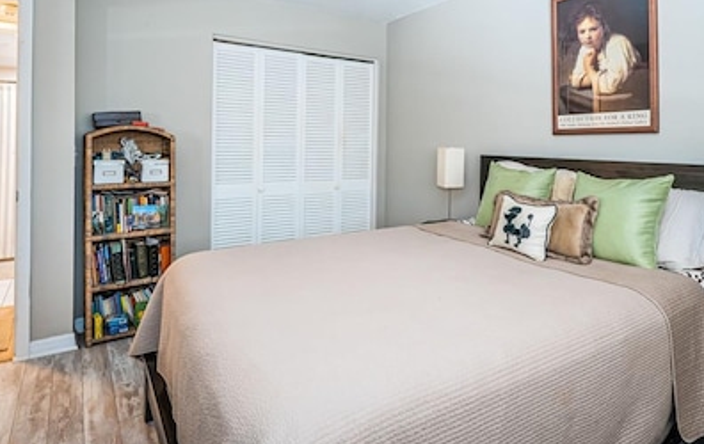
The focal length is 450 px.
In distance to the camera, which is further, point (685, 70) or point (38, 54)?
point (38, 54)

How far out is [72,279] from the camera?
3.22 metres

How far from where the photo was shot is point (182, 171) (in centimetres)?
373

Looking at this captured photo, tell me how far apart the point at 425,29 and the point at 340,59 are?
0.88m

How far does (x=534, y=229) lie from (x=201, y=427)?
168cm

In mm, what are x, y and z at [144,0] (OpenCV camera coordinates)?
(-1523, -1669, 3460)

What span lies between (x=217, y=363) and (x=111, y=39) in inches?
119

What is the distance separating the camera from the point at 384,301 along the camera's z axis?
5.28 feet

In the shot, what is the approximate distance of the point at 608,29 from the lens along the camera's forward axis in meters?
2.48

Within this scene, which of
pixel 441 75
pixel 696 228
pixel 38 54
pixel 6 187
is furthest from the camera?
pixel 6 187

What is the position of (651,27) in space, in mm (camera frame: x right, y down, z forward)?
(1660, -1076, 2272)

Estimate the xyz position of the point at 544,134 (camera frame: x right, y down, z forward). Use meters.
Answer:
(1.34, -0.61, 2.96)

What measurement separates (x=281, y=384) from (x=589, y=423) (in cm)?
90

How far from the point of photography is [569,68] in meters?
2.72

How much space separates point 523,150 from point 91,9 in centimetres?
321

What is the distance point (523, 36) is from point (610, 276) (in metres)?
1.98

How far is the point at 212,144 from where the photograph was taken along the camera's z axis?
3.82m

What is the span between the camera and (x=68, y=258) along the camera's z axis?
3.19 meters

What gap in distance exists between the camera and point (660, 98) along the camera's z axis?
230cm

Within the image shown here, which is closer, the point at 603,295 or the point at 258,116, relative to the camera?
the point at 603,295

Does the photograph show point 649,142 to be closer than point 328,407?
No

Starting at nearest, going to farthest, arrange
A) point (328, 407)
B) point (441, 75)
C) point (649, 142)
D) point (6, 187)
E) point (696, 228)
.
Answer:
point (328, 407), point (696, 228), point (649, 142), point (441, 75), point (6, 187)

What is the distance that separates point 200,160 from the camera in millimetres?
3792
